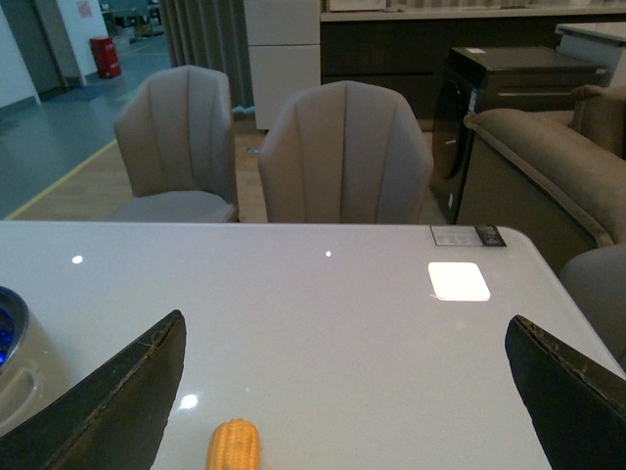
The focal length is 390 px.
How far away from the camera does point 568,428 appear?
0.259ft

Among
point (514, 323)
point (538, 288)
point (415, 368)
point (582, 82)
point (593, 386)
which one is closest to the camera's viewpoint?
point (593, 386)

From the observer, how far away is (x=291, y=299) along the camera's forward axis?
2.130 feet

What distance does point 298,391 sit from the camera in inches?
19.35

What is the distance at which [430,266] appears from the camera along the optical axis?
2.356 feet

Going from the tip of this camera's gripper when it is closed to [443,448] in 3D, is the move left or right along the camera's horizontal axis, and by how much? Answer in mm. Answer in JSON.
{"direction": "right", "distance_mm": 137}

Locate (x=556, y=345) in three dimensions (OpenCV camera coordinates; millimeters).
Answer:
(54, 23, 85)

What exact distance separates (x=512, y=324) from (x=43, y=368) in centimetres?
47.1

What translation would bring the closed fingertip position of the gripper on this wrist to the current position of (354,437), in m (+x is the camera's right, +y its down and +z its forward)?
(0.039, 0.201, 0.339)

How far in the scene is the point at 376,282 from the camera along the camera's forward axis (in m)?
0.684

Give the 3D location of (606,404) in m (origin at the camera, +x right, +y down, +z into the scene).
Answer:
(0.053, 0.030, 0.070)

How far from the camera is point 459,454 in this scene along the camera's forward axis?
0.424 metres

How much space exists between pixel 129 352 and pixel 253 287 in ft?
1.974

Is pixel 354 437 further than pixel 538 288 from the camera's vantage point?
No

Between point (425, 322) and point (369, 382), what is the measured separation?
15.0cm

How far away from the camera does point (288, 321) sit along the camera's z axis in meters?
0.603

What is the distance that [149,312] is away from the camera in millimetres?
621

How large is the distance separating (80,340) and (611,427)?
0.646 meters

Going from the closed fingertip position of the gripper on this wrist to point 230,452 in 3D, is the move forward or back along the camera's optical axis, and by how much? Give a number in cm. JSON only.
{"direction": "forward", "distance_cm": 26.3}

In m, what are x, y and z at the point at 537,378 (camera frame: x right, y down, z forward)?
(0.051, 0.031, 0.087)

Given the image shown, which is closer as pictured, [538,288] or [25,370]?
[25,370]

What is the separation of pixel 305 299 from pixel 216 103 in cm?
85.2

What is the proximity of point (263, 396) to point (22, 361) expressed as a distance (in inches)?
10.11

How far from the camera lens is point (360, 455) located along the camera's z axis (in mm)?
420

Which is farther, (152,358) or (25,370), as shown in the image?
(25,370)

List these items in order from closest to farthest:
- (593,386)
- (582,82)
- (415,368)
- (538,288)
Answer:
(593,386) → (415,368) → (538,288) → (582,82)

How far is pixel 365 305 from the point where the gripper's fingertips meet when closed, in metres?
0.545
